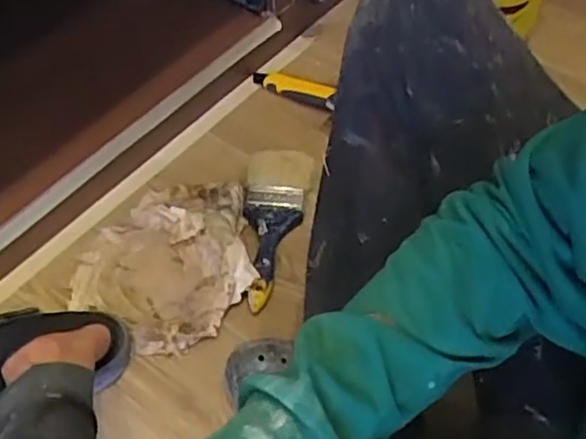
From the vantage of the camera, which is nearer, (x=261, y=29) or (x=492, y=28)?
(x=492, y=28)

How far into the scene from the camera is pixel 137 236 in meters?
0.778

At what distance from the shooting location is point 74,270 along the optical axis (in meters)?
0.770

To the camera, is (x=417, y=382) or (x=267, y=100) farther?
(x=267, y=100)

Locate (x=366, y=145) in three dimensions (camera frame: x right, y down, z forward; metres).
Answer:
(0.059, -0.060, 0.537)

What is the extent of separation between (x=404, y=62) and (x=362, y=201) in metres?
0.113

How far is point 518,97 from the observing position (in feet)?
1.701

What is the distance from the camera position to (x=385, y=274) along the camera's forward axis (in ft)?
1.201

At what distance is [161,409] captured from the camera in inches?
26.66

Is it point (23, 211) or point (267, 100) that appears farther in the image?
point (267, 100)

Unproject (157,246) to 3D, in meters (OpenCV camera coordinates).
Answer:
(-0.158, 0.032, 0.768)

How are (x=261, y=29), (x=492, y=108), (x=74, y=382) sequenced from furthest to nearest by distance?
1. (x=261, y=29)
2. (x=74, y=382)
3. (x=492, y=108)

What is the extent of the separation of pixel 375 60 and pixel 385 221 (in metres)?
0.129

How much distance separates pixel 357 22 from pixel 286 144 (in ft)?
1.142

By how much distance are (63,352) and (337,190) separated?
28.8 cm

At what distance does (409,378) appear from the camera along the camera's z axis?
1.144 feet

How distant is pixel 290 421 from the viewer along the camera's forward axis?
12.03 inches

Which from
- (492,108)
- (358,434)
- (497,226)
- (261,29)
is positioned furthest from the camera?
(261,29)

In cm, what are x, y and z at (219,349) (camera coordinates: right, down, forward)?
(-7.9, 13.9, 71.0)

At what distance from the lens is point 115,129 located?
816 millimetres

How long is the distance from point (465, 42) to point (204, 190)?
16.90 inches

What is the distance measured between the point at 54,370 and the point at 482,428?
358mm

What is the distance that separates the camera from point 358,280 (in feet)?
1.737
